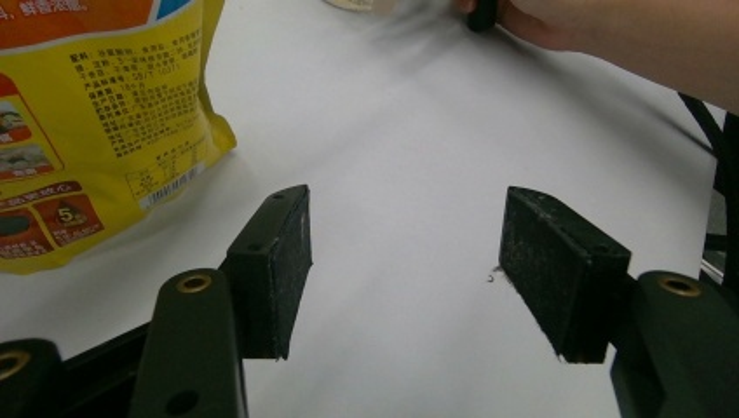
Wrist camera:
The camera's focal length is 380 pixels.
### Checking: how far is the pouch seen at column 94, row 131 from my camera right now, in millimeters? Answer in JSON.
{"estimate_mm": 120}

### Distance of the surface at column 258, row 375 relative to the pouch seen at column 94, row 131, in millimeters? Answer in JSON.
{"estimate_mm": 113}

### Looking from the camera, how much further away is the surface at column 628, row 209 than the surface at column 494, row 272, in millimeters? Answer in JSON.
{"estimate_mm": 58}

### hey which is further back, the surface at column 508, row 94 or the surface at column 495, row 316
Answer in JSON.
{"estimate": "surface at column 508, row 94"}

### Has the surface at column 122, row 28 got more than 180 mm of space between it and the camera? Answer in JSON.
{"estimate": false}

